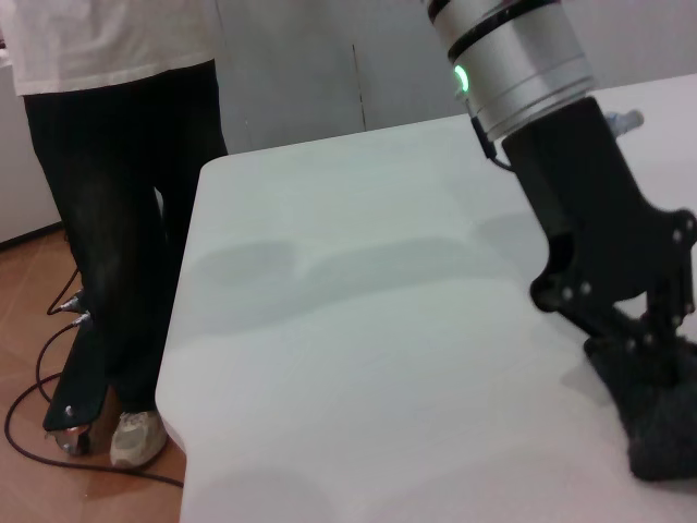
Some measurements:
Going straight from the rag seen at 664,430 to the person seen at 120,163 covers 1146 mm.
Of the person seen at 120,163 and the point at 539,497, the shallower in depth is the point at 539,497.
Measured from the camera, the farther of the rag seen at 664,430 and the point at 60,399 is the point at 60,399.
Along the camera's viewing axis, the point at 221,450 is 344 mm out.
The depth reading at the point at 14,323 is 1908 mm.
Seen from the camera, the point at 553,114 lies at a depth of 295 mm.
